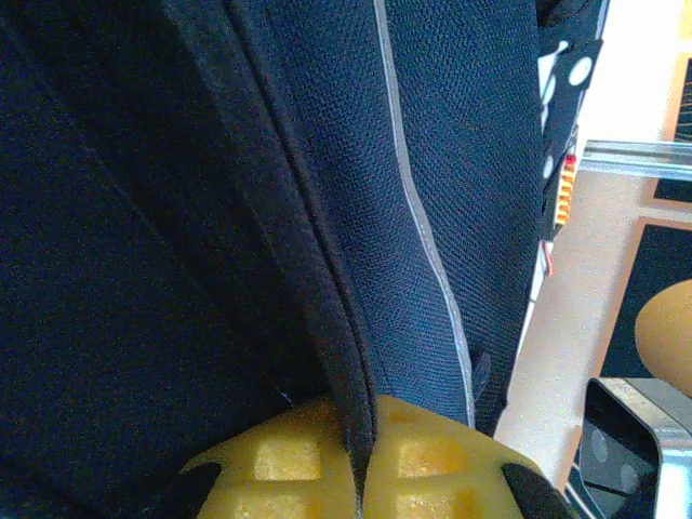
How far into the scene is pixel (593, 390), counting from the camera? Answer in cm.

Depth: 14.4 cm.

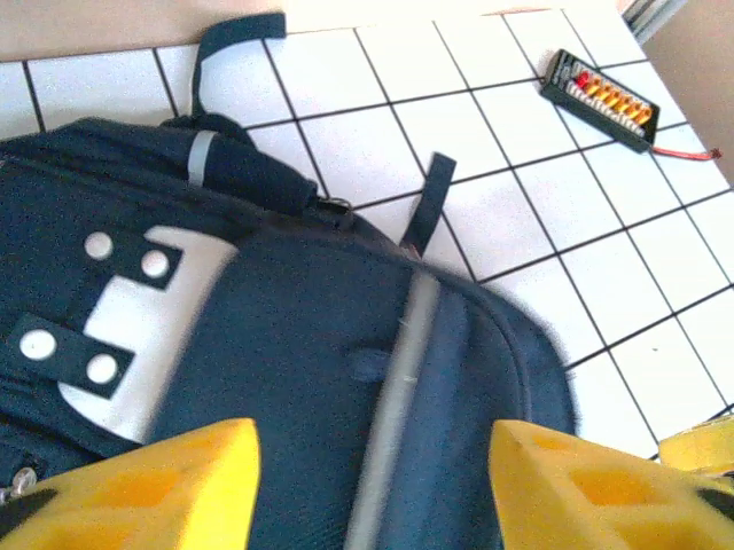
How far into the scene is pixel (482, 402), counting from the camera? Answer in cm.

Depth: 25.2 cm.

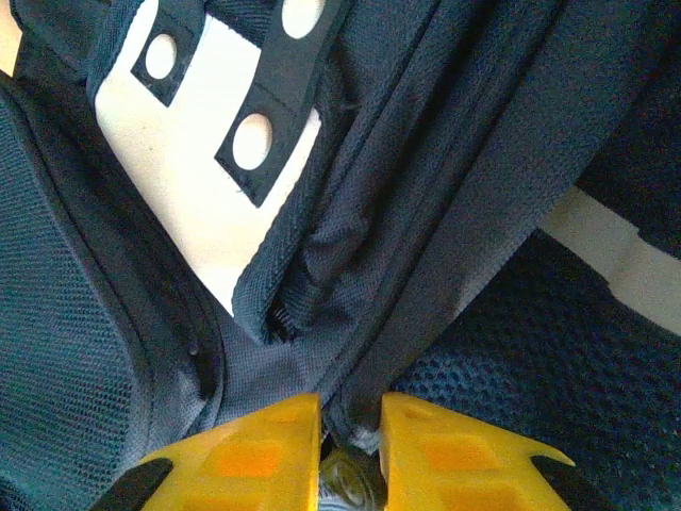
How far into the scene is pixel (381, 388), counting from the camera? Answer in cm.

Depth: 9.0 cm.

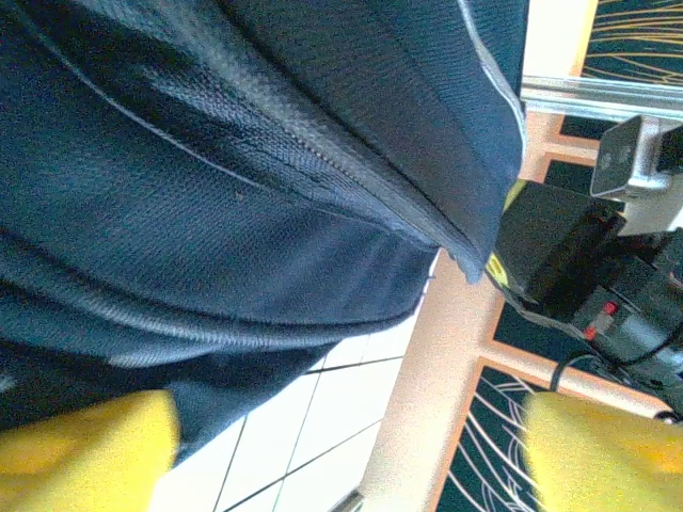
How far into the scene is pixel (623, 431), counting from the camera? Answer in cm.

Depth: 7.2 cm.

